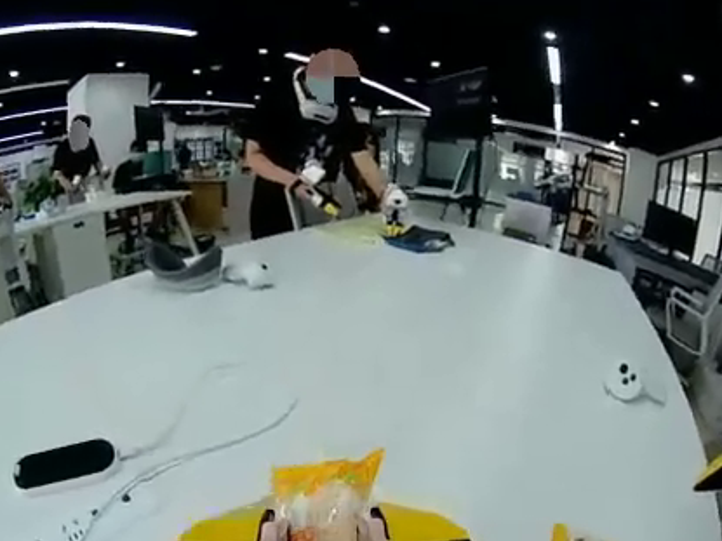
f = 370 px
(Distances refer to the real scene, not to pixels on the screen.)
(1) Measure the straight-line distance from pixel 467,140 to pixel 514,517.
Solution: 1.72 m
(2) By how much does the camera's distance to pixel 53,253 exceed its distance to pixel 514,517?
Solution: 1.59 m
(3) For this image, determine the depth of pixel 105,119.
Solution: 3.95 m
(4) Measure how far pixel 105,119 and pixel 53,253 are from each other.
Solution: 3.28 m
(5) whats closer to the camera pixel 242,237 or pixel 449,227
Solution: Pixel 449,227
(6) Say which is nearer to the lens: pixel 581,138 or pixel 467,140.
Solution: Pixel 467,140
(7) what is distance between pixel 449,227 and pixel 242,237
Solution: 3.06 m
